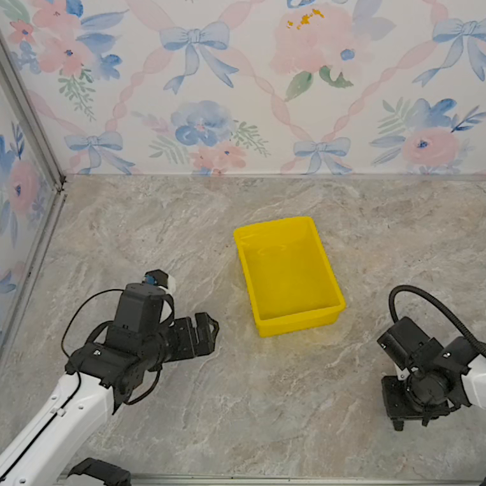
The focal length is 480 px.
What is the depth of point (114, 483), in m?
0.65
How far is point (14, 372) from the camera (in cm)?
90.6
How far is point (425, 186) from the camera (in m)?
1.22
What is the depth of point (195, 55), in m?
1.00
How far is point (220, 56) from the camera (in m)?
1.00
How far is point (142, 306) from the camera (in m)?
0.64
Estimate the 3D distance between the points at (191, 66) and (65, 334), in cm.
62.8
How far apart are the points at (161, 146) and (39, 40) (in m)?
0.35
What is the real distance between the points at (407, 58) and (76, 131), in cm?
78.2
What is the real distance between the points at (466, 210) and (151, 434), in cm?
86.9
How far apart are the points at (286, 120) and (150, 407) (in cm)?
69.1
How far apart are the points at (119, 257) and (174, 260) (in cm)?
12.6
